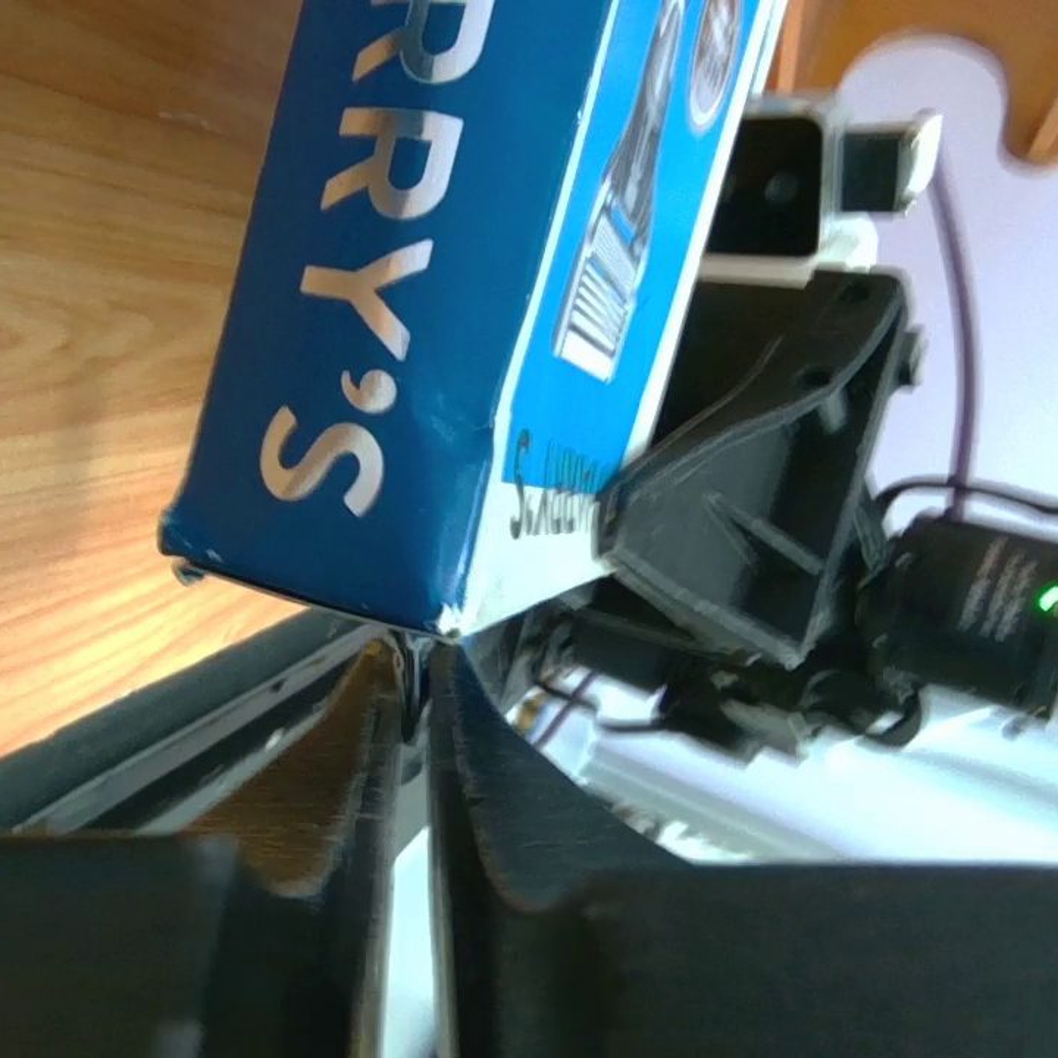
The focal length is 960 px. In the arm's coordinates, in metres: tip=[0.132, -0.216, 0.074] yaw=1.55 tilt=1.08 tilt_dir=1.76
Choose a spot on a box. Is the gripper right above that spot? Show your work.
Box: at (501, 137)
Going straight down, the gripper lands at: (79, 521)
Gap right in the picture ≈ 0.017 m
Gap up in the picture ≈ 0.074 m
Picture right, in the arm's axes = (cos(yaw), sin(yaw)) = (cos(1.55), sin(1.55)) = (0.021, 1.000)
Picture up, in the arm's axes = (-sin(yaw), cos(yaw)) = (-1.000, 0.021)
Move = gap right · picture right + gap up · picture up = 0.017 · (0.021, 1.000) + 0.074 · (-1.000, 0.021) = (-0.074, 0.019) m
Target = tip + move = (0.132, -0.216) + (-0.074, 0.019) = (0.058, -0.197) m
Distance to move = √((-0.074)² + 0.019²) = 0.076 m
Lined up (within 0.02 m)? 0.076 ≥ 0.02, so no
